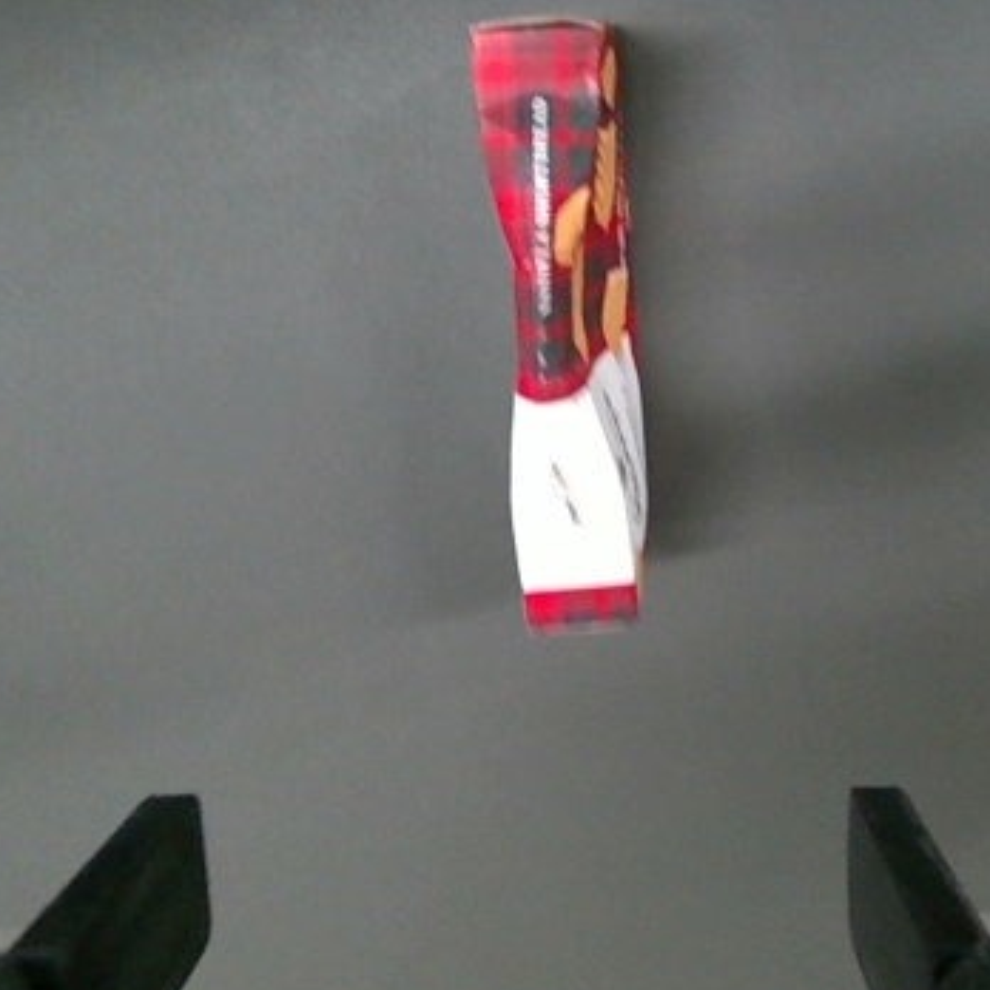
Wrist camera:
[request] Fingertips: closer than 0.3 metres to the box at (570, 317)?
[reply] Yes
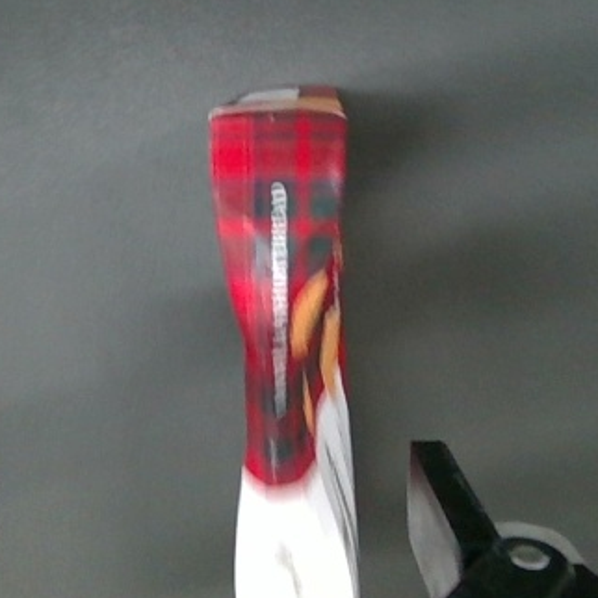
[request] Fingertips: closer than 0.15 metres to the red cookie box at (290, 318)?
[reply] Yes
